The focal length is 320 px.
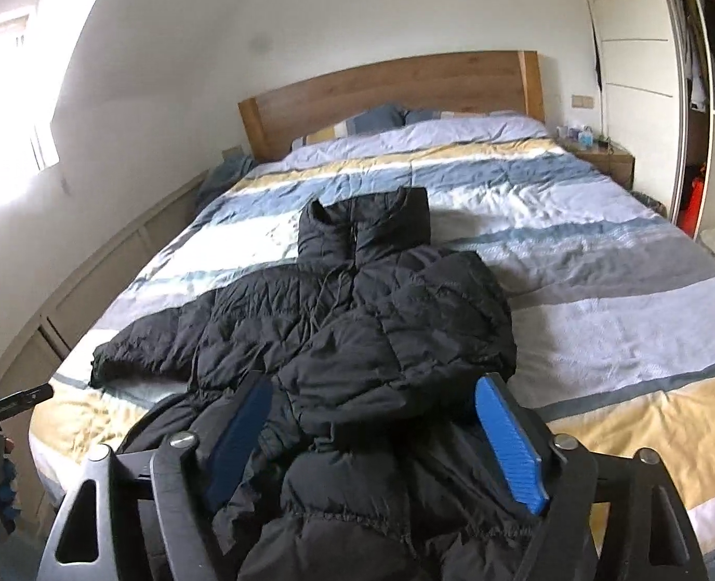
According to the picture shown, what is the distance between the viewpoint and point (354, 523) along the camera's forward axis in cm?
21.4

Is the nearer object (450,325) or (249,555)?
(249,555)

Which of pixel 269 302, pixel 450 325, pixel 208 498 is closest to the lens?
pixel 208 498

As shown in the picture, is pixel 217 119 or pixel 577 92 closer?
pixel 577 92

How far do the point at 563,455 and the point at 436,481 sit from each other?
0.223m

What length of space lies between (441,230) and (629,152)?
1.605m

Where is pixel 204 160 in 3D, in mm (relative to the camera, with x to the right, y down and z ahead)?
(-1119, -935, 2004)

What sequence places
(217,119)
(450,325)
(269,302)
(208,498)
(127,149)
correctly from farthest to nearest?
(217,119) → (127,149) → (269,302) → (450,325) → (208,498)

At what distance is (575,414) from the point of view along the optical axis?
0.289 meters

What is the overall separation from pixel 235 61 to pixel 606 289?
2.226m

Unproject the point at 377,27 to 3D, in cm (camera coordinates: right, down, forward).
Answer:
(9.1, -150.9, 137.7)

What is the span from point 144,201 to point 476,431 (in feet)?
6.385

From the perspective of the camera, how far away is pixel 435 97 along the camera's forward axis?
1552mm

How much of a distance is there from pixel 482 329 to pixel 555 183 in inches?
29.69

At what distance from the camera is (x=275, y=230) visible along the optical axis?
0.937 meters

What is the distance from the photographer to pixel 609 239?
20.24 inches

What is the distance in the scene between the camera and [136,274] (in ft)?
4.801

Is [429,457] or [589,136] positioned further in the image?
[589,136]

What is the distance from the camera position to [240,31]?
1438mm

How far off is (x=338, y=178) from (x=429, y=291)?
0.957 metres

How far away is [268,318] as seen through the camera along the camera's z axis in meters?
0.524

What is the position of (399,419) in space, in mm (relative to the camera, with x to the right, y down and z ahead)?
(39, 123, 287)

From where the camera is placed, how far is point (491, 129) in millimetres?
1304
